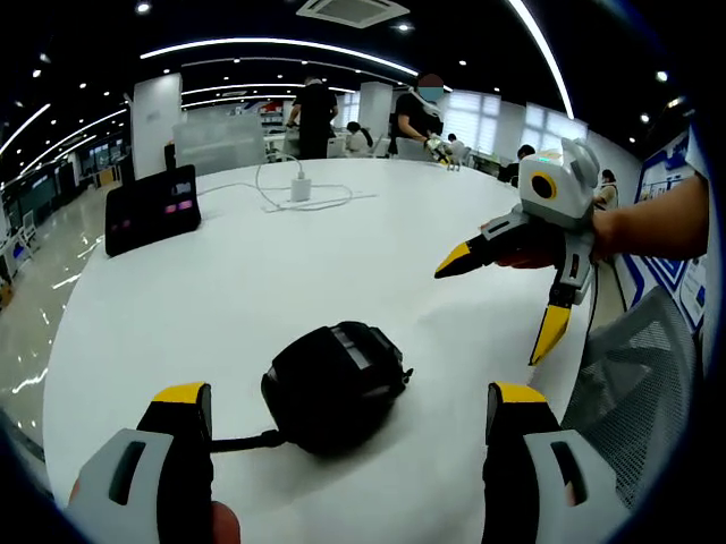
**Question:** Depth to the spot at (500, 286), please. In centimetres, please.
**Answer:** 32.5 centimetres

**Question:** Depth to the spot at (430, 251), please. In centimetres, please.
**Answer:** 38.8 centimetres

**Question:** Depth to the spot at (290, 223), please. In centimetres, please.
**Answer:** 42.6 centimetres

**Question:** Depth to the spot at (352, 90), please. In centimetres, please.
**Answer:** 519.3 centimetres

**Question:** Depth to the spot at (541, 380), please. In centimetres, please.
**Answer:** 18.6 centimetres

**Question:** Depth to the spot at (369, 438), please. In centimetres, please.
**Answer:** 14.8 centimetres

